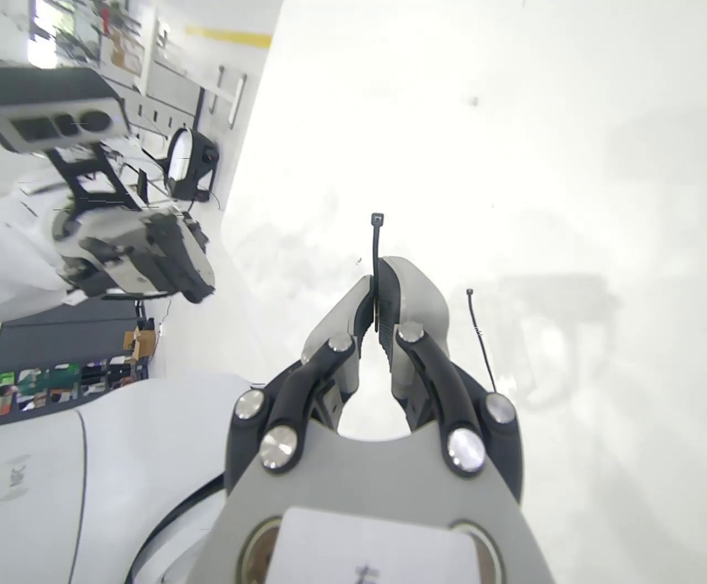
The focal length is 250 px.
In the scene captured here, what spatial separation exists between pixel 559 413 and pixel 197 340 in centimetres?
339.0

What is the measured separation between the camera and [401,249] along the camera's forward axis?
0.916 ft

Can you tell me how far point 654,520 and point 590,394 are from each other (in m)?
0.076

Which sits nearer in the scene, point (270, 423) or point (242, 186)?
point (270, 423)

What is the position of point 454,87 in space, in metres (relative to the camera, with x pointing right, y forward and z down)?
(0.081, 0.249, -0.188)

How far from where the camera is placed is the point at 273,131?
478 millimetres

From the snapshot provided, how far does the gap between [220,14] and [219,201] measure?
6.507 ft

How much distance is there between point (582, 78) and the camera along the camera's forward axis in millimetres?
186

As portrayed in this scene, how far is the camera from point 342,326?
9.4 centimetres

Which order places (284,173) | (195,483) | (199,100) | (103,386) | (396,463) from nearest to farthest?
(396,463) < (195,483) < (284,173) < (199,100) < (103,386)

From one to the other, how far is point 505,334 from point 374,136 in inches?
10.75

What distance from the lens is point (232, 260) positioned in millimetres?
574

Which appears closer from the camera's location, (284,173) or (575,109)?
(575,109)

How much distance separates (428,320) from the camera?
9.6cm

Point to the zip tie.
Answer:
(377, 238)

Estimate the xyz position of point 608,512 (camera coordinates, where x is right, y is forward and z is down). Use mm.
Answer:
(157, 164, 161)

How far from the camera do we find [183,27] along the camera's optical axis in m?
3.174

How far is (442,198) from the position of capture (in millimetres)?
251
